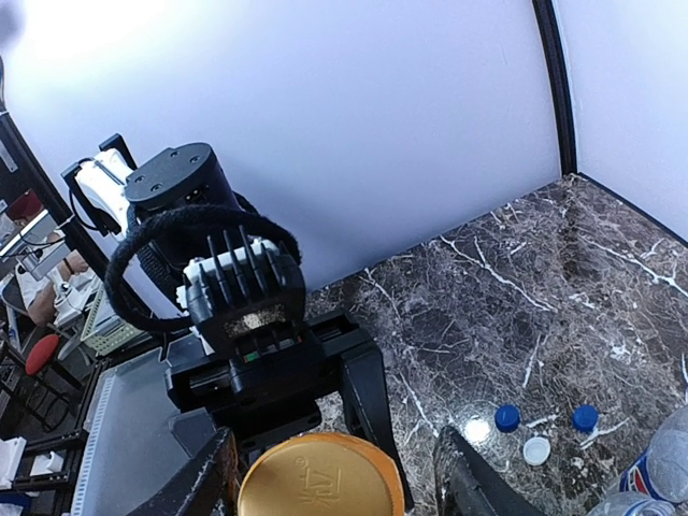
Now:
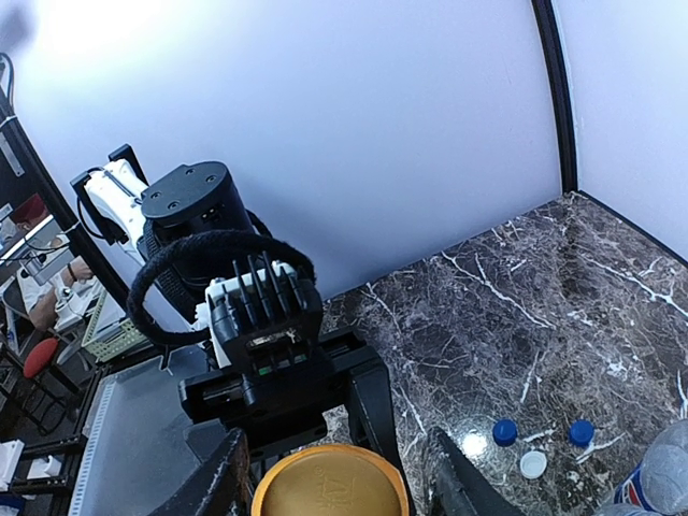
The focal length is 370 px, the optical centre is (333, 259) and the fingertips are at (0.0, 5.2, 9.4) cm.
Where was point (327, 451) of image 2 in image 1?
[313, 440]
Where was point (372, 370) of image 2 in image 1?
[365, 354]
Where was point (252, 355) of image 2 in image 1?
[233, 338]
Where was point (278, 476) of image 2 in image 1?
[258, 468]
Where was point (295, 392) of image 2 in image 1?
[283, 379]
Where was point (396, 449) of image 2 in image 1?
[391, 437]
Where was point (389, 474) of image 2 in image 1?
[379, 464]
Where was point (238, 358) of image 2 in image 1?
[217, 342]
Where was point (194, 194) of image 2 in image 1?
[177, 175]
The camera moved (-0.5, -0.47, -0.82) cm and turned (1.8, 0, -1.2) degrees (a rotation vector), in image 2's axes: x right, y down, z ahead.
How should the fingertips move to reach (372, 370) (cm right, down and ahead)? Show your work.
Match in image 1: (365, 354)
Lens distortion: small
Corrected for the turn = (365, 354) rotated by (-1.8, 0, 1.2) degrees = (363, 367)
Parallax in x = 363 - 372 = -9 px, too small to triangulate
Depth by eye ≈ 17.1 cm
Right of the camera ≈ 1.8 cm
Down from the camera ≈ 5.3 cm
Offset = (right, down, depth) - fingertips = (1.8, 5.3, 17.1) - (0.0, 5.2, 9.4) = (1.8, 0.1, 7.7) cm
Between the fingers? no
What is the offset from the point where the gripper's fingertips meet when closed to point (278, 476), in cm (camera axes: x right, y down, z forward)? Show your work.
Match in image 1: (258, 468)
Lens distortion: too large to triangulate
Depth by eye ≈ 9.0 cm
Right of the camera ≈ -1.5 cm
Down from the camera ≈ 6.1 cm
Offset = (right, down, depth) - fingertips = (-1.5, 6.1, 9.0) - (0.0, 5.2, 9.4) = (-1.5, 0.9, -0.4) cm
Between the fingers? yes
